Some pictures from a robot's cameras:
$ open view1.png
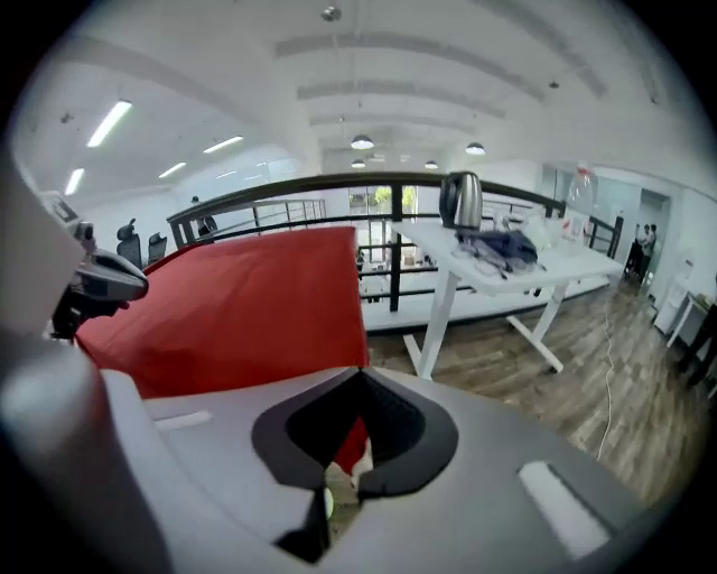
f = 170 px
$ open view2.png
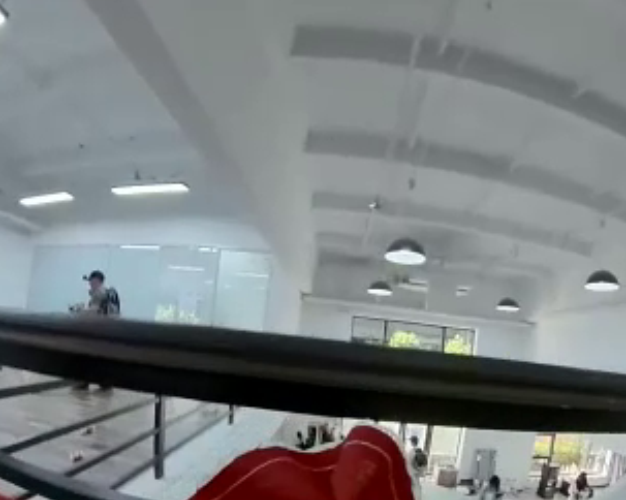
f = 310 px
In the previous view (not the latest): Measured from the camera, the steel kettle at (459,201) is 21in away.
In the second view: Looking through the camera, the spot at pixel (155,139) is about 188in away.
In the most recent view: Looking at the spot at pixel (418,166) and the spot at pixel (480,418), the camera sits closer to the spot at pixel (480,418).
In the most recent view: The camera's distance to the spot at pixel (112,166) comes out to 212in.
